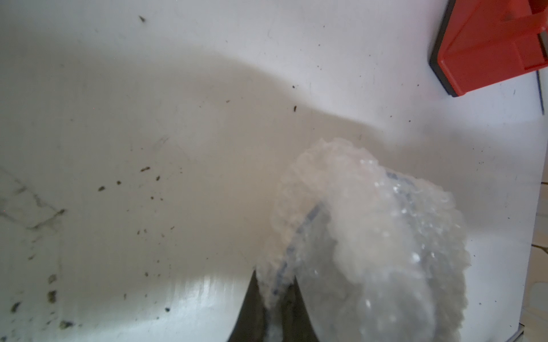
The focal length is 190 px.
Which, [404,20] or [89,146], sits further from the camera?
[404,20]

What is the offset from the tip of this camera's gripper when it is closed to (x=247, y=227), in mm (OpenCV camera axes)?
(-15, -18, 19)

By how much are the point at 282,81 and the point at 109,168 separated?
0.097m

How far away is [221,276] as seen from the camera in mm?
111

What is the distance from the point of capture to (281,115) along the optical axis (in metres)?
0.117

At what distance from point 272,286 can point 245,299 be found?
0.44 inches

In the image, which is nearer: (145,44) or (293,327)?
(293,327)

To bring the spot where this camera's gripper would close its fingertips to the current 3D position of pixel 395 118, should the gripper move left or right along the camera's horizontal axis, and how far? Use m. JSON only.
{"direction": "right", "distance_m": 0.108}

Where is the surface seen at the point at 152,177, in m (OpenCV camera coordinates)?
(-0.057, 0.003, 0.091)

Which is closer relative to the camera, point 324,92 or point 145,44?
point 145,44

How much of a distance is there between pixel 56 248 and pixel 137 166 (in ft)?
0.141

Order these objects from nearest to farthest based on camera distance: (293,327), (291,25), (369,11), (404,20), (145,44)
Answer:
(293,327) → (145,44) → (291,25) → (369,11) → (404,20)

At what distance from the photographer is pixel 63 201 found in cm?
7.8

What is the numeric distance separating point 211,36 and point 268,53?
0.032 meters

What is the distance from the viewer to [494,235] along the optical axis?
0.305 meters

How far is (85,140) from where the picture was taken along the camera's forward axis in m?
0.079

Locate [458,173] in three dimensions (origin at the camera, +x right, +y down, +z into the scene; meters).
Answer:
(0.223, 0.005, 0.229)

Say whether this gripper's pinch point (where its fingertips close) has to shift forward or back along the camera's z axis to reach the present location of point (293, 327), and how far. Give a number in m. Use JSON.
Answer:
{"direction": "back", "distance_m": 0.034}

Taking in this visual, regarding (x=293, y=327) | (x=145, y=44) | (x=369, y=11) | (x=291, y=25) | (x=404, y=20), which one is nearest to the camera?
(x=293, y=327)

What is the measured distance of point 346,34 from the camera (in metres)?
0.134

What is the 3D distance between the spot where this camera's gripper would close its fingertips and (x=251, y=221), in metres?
0.032

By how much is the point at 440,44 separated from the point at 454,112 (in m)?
0.073

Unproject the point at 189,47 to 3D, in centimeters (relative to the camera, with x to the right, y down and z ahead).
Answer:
(-4.0, -5.6, 9.3)

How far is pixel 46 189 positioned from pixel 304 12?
0.504 feet

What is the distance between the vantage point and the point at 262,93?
110mm

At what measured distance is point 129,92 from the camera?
8.4 cm

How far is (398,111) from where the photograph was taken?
0.553 ft
